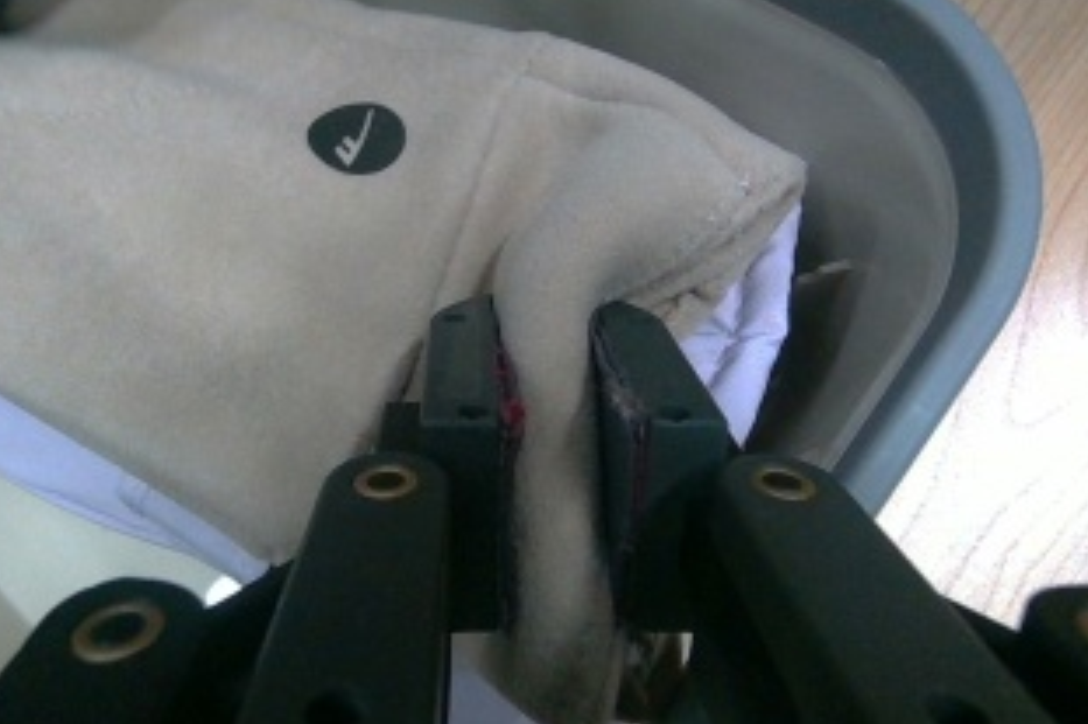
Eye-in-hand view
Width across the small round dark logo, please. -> 0.6 inches.
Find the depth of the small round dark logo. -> 5.0 inches.
